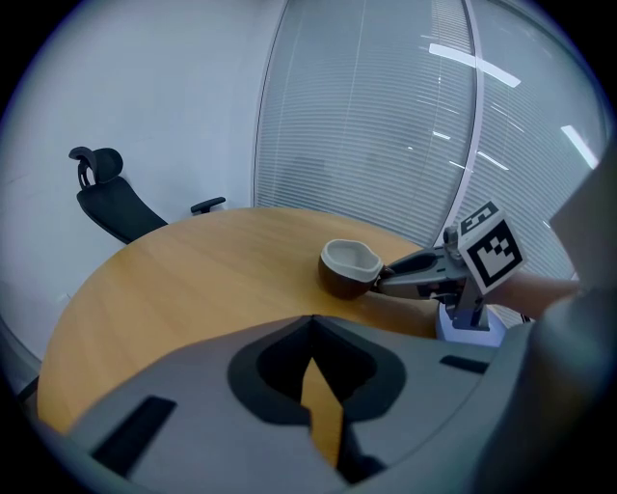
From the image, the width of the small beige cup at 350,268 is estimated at 8.2 cm.
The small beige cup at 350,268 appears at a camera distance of 19.0 cm.
